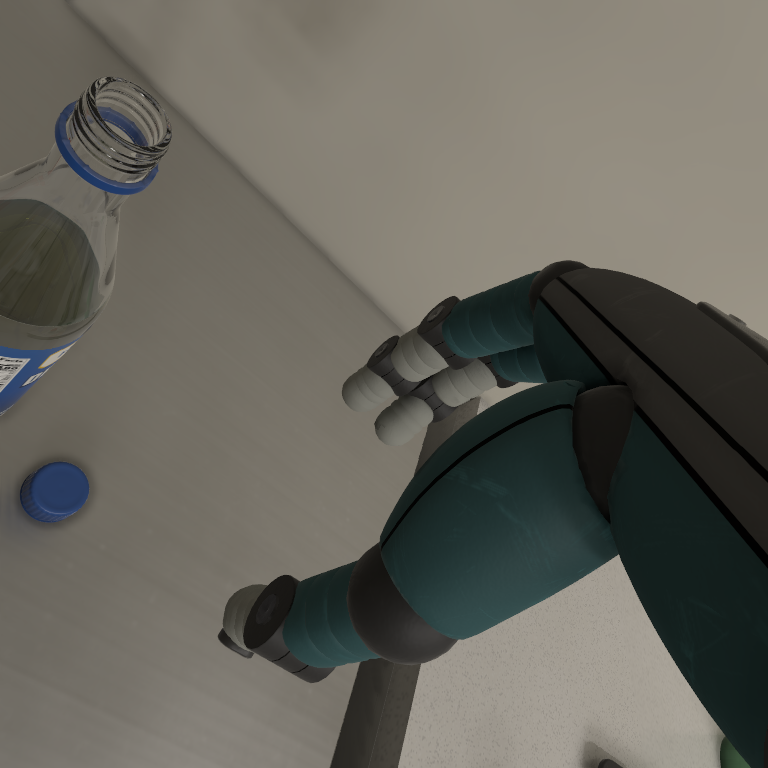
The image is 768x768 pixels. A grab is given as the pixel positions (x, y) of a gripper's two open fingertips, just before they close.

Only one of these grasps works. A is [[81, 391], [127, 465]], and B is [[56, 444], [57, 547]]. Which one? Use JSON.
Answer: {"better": "B", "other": "misses"}

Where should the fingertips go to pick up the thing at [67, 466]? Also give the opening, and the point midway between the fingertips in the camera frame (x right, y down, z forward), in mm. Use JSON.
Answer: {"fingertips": [[22, 455], [78, 532]], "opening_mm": 53, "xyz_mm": [-187, 62, 348]}

